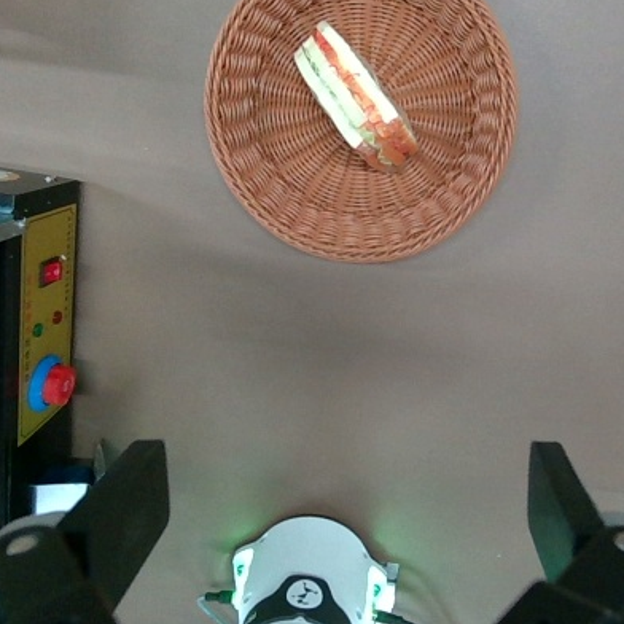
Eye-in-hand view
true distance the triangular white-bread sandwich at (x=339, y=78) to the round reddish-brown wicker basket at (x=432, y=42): 0.12m.
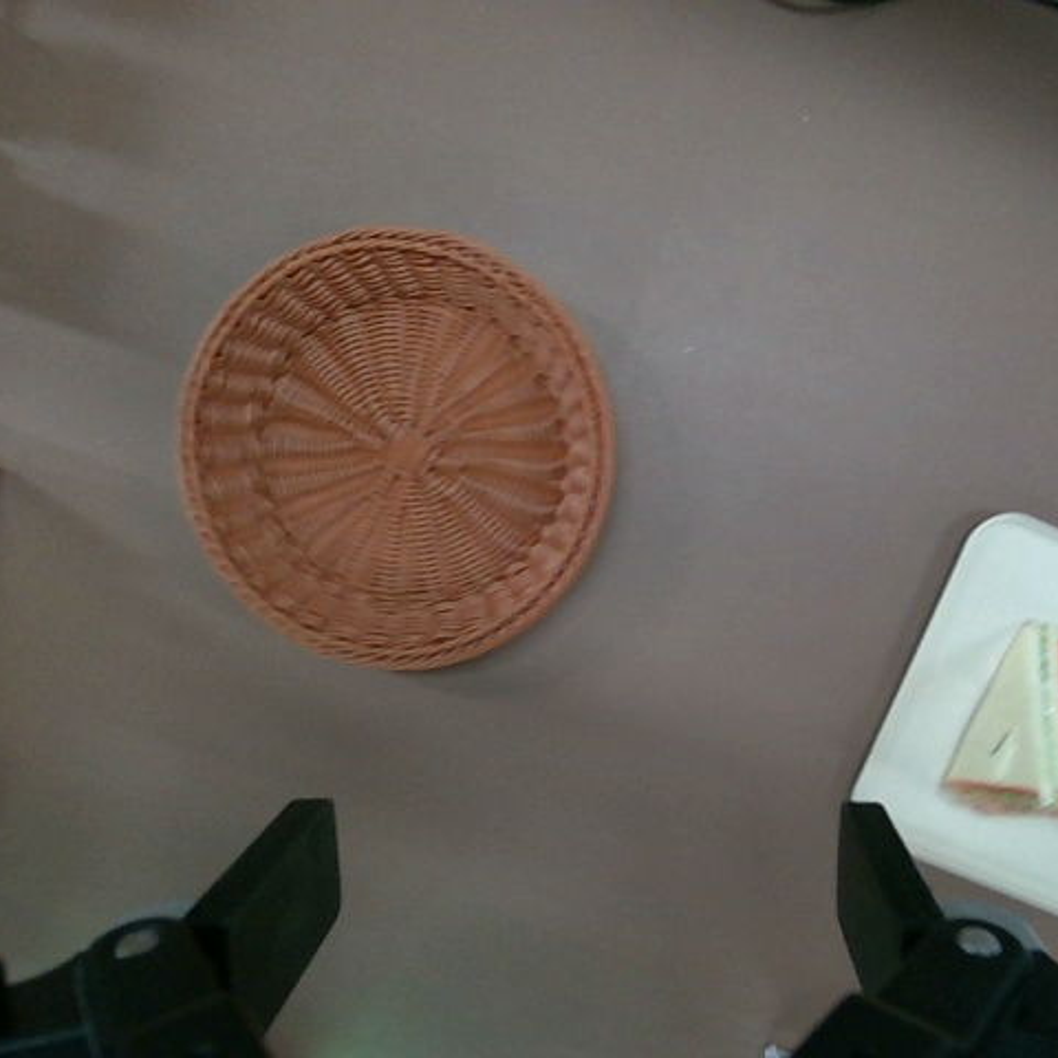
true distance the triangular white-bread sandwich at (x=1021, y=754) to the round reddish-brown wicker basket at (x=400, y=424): 0.49m.
